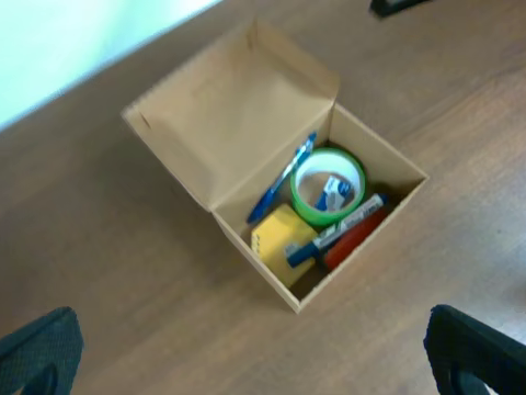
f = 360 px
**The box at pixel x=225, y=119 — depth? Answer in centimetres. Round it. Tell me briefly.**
42 centimetres from the camera.

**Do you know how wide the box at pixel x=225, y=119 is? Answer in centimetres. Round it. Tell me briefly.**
Best guess: 19 centimetres.

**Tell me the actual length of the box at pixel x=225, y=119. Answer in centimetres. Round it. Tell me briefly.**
I make the box at pixel x=225, y=119 about 29 centimetres.

